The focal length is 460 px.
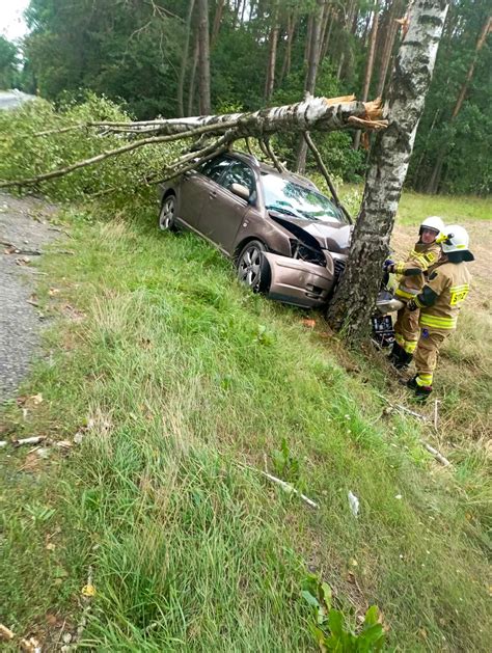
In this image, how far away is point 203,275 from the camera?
536 centimetres

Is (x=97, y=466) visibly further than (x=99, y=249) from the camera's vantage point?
No

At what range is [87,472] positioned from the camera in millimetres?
2295

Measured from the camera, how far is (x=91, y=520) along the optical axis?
2055 mm

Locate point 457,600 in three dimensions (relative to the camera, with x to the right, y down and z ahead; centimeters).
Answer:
(110, 143, 239)

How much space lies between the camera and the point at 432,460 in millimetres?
3746

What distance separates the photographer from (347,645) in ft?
5.86

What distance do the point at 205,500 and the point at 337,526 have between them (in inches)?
31.1

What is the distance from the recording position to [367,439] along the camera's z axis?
11.1 ft

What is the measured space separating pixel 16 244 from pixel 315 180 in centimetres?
803

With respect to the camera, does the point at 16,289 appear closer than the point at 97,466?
No

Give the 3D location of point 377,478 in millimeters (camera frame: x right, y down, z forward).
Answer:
(859, 991, 3000)

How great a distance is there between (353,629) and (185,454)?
114cm

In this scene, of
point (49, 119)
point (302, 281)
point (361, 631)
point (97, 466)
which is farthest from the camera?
point (49, 119)

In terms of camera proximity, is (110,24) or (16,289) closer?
(16,289)

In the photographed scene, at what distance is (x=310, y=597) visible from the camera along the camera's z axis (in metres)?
2.03

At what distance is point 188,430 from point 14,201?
563cm

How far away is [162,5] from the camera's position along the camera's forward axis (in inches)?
920

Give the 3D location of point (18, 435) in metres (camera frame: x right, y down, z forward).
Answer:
(-1.20, 0.57, 2.41)

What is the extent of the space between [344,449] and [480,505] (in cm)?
114

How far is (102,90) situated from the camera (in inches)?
904

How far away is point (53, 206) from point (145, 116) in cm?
1800

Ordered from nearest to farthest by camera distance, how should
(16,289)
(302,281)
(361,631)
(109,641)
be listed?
(109,641) → (361,631) → (16,289) → (302,281)
